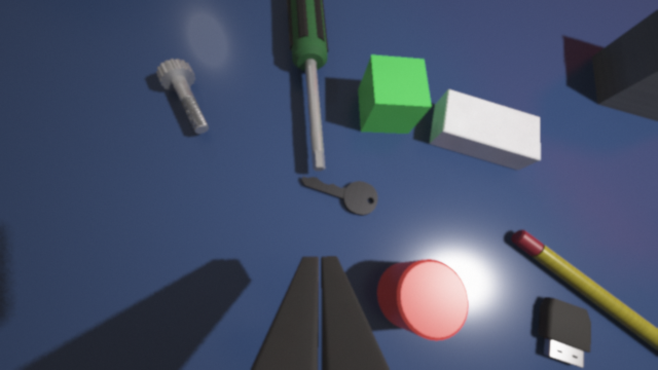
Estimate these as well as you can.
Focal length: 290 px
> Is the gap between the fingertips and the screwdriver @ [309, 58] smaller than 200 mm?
yes
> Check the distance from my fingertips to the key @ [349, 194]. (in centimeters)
6.7 cm
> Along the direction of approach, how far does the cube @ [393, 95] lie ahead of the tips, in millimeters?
75 mm
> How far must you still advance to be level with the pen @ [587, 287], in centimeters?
3.9 cm
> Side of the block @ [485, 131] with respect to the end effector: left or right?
right
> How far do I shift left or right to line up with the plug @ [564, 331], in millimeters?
133 mm to the right
